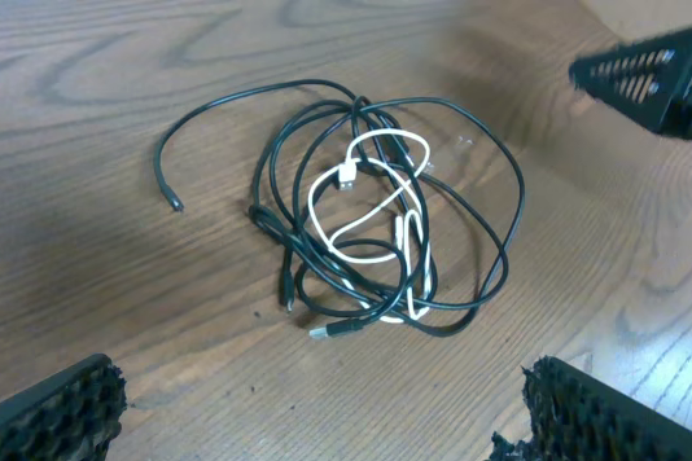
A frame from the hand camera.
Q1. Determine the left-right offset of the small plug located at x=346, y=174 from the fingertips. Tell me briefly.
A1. It's 1.6 cm to the right.

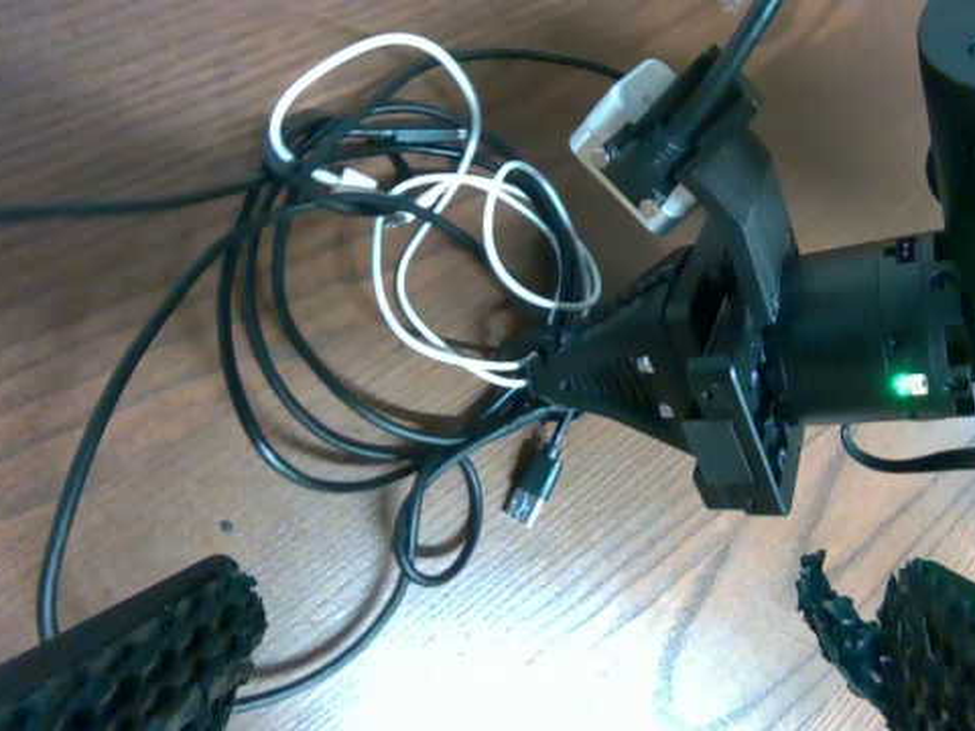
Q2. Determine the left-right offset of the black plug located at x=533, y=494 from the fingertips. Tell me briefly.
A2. It's 1.8 cm to the left.

